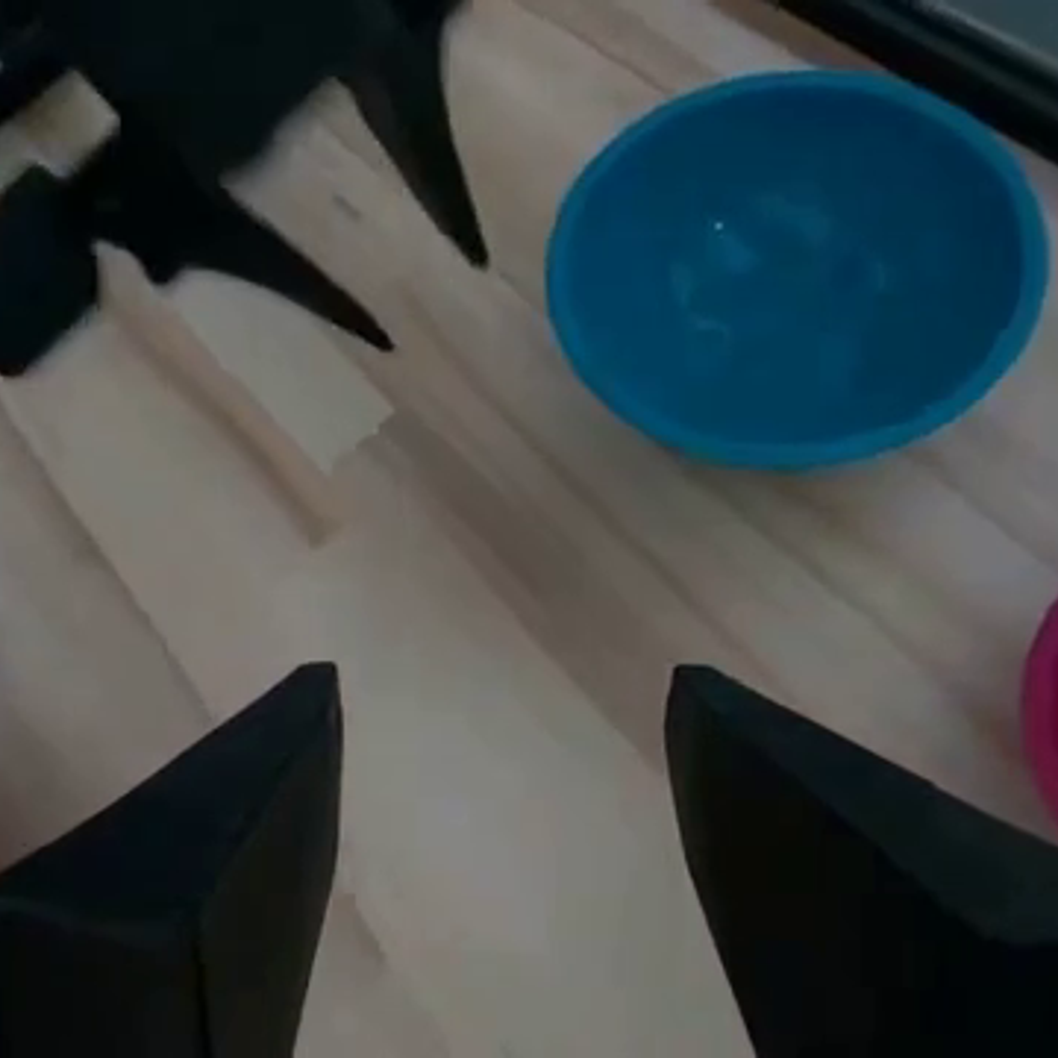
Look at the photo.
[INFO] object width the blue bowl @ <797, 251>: 15 cm
